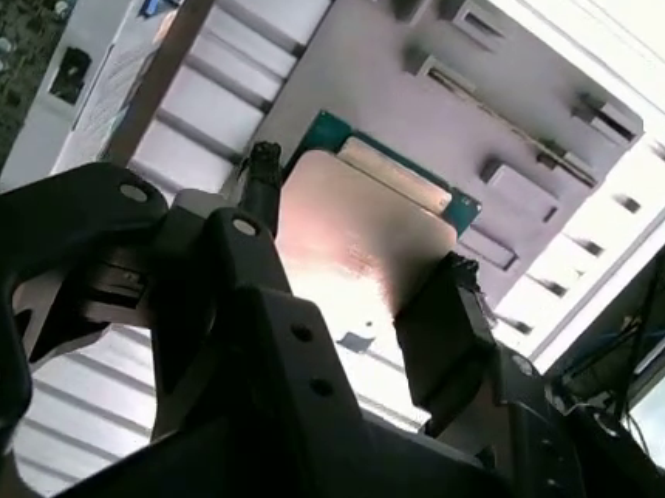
The distance from the camera to pixel column 353, row 497 is 6.4 cm.
The camera is separated from pixel column 156, row 218 by 10.3 cm.
For pixel column 571, row 469 versus pixel column 255, row 5, closer to the camera is pixel column 571, row 469.
The estimated depth of pixel column 334, row 19 from the camera is 37.5 cm.
